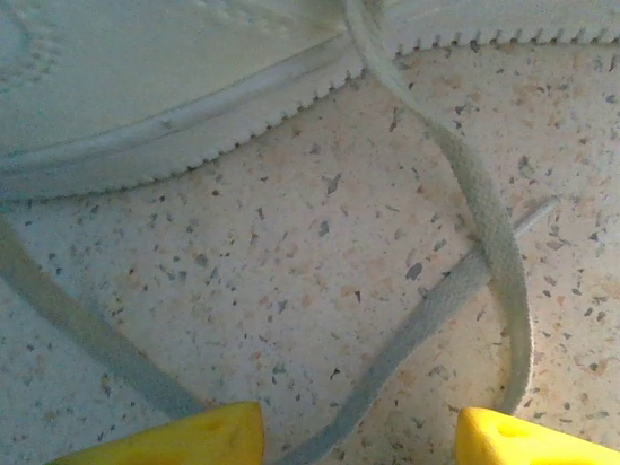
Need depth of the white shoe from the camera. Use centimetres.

I'd estimate 8.2 cm.

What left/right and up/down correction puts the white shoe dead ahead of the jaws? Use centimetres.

Translate 4.6 cm to the left and 6.5 cm up.

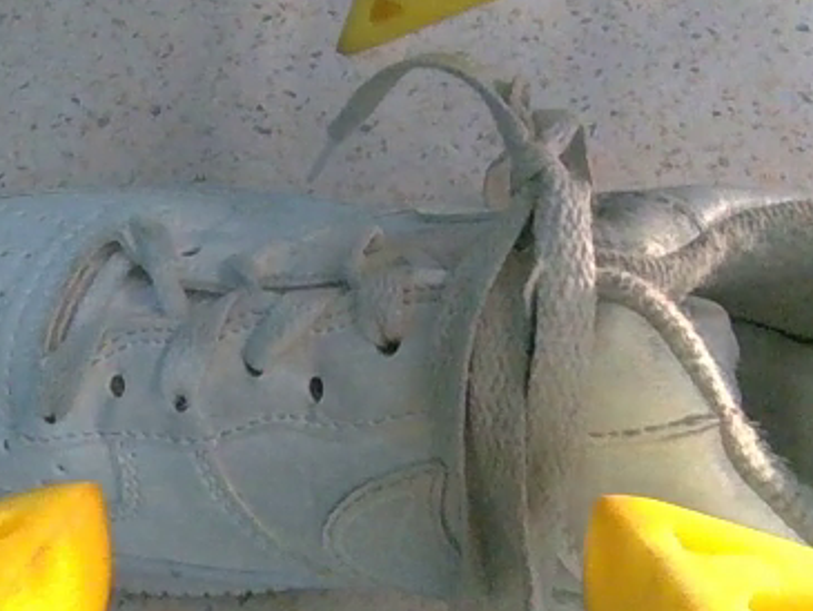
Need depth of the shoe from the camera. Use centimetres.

I'd estimate 13.7 cm.

